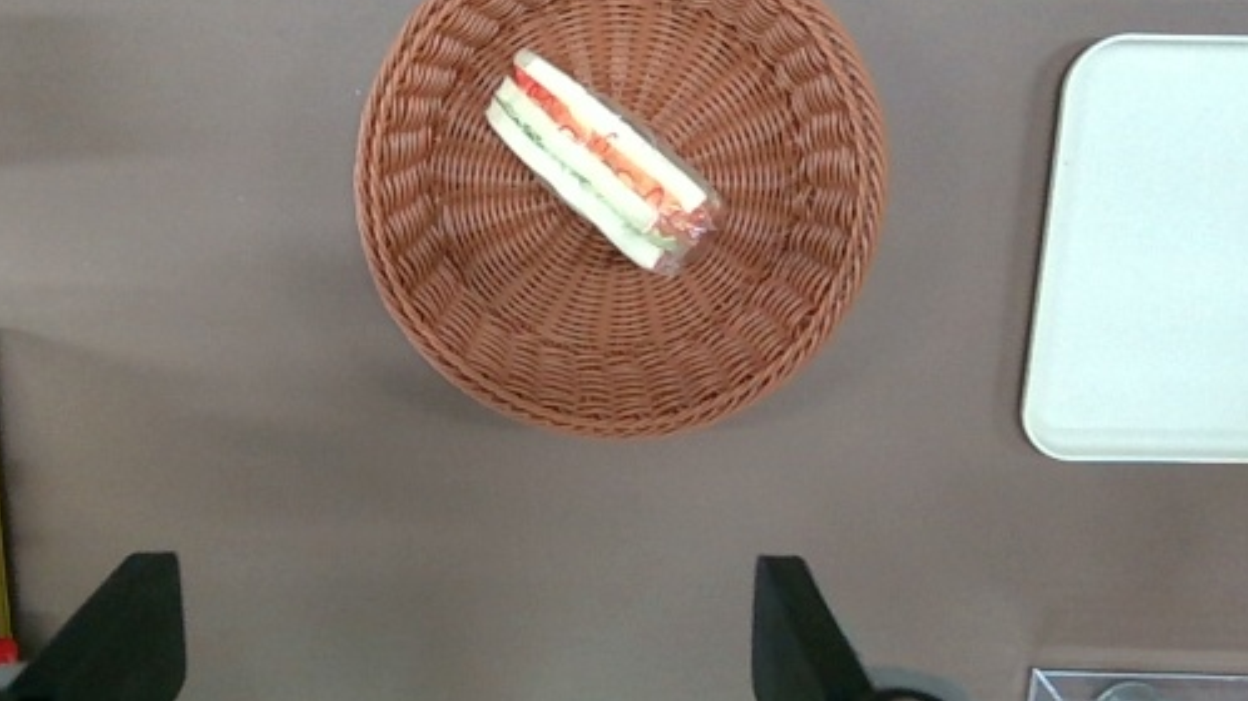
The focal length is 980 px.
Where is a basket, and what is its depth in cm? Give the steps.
Pixel: (442, 296)
Endpoints: (360, 144), (880, 205)
Size in pixels = √((880 - 360)² + (205 - 144)²) = 524 px
Real size ≈ 28.8 cm
Distance from the camera = focal length × real size / size in pixels = 980 × 28.8 / 524 = 53.9 cm
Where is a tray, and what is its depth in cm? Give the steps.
Pixel: (1194, 246)
Endpoints: (1181, 36), (1181, 461)
Size in pixels = 461 - 36 = 425 px
Real size ≈ 26.9 cm
Distance from the camera = focal length × real size / size in pixels = 980 × 26.9 / 425 = 62.0 cm
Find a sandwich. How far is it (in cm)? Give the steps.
Pixel: (600, 161)
Endpoints: (564, 198), (628, 124)
Size in pixels = √((628 - 564)² + (198 - 124)²) = 98 px
Real size ≈ 4.9 cm
Distance from the camera = focal length × real size / size in pixels = 980 × 4.9 / 98 = 49.0 cm
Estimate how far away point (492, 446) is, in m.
0.631
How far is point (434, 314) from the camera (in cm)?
56.8
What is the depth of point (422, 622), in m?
0.660
